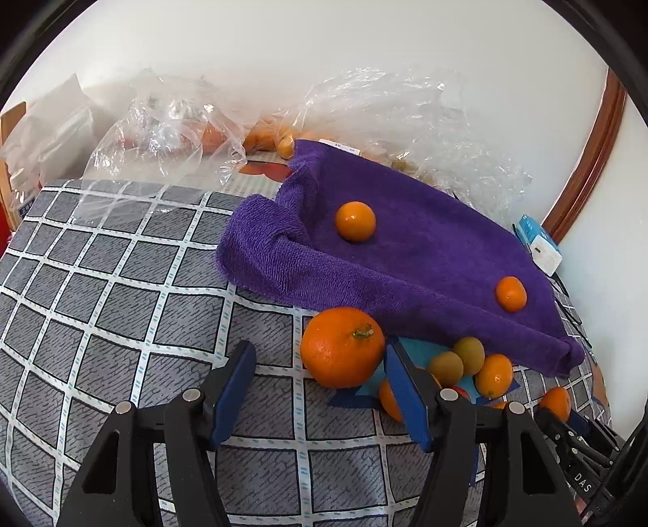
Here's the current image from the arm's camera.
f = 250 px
Which of these is closer to the viewer: the spot at (x=325, y=365) or the spot at (x=518, y=247)?
[A] the spot at (x=325, y=365)
[B] the spot at (x=518, y=247)
=> [A]
What is the true 3D distance from the spot at (x=350, y=330) to the spot at (x=337, y=71)?
[A] 29.6 inches
[B] 15.4 inches
[C] 8.0 inches
=> [B]
Is the spot at (x=337, y=71) or is the spot at (x=184, y=306) the farther one from the camera?
[A] the spot at (x=337, y=71)
[B] the spot at (x=184, y=306)
=> [A]
What's the range from the camera to the spot at (x=156, y=365)?
[A] 1.9 inches
[B] 8.2 inches
[C] 3.9 inches
[D] 17.2 inches
=> [C]
Check whether the spot at (x=149, y=176) lies at a greater depth than the spot at (x=350, y=330).
[A] No
[B] Yes
=> [B]
